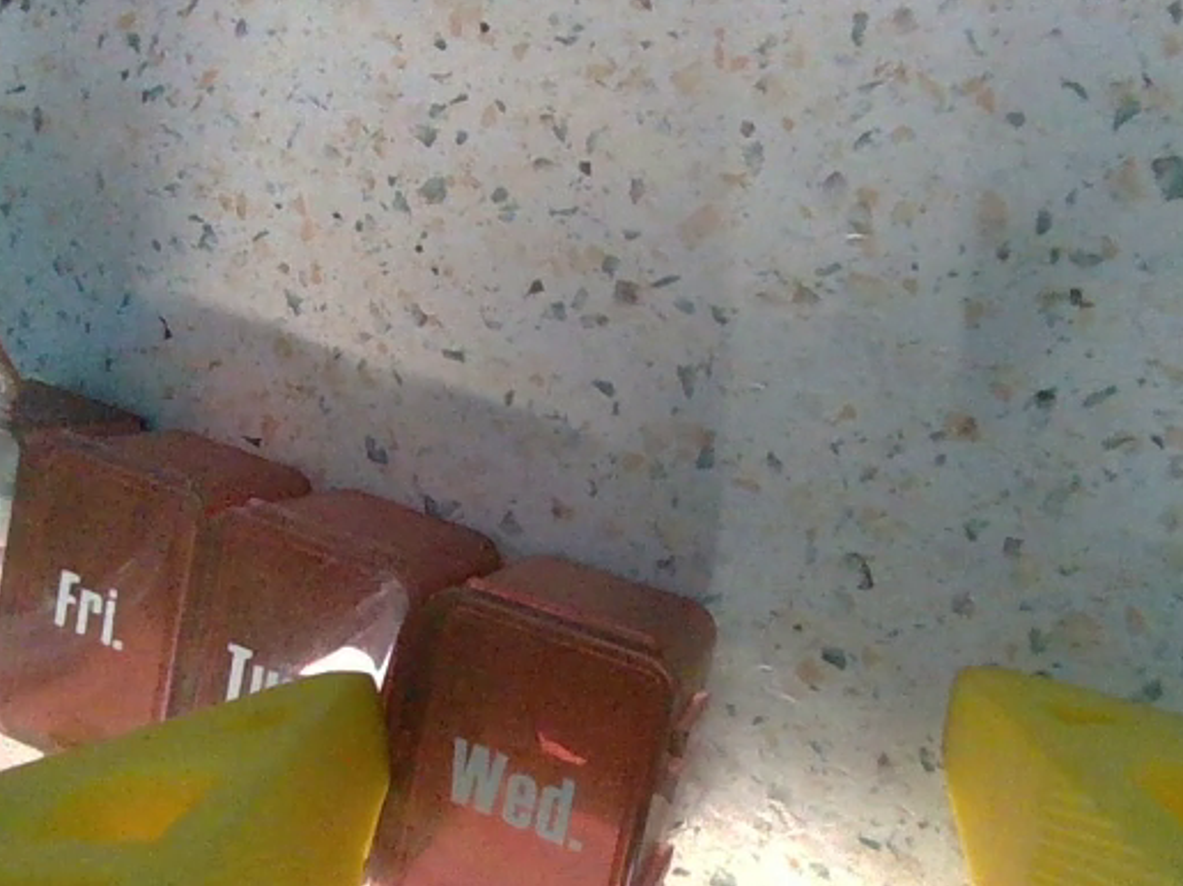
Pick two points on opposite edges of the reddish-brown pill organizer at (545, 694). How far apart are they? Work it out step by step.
Actual size ≈ 3.0 cm
Edges: (392, 732), (680, 759)
Size in the image = √((680 − 392)² + (759 − 732)²) = 289 px
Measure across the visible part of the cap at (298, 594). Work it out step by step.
Actual size ≈ 3.5 cm
Edges: (186, 612), (497, 565)
Size in the image = √((497 − 186)² + (612 − 565)²) = 315 px
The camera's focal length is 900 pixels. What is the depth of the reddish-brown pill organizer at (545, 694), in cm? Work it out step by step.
Distance from the camera = focal length × actual size / size in the image = 900 × 3.0 / 289 = 9.3 cm
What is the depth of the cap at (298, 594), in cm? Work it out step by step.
Distance from the camera = focal length × actual size / size in the image = 900 × 3.5 / 315 = 10.0 cm
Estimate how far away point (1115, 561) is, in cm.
9.3
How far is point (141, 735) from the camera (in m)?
0.075
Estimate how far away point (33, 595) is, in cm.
10.8
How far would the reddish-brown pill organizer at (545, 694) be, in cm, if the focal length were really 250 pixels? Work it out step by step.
Distance from the camera = focal length × actual size / size in the image = 250 × 3.0 / 289 = 2.6 cm
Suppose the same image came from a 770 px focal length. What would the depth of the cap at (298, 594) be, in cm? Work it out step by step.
Distance from the camera = focal length × actual size / size in the image = 770 × 3.5 / 315 = 8.6 cm
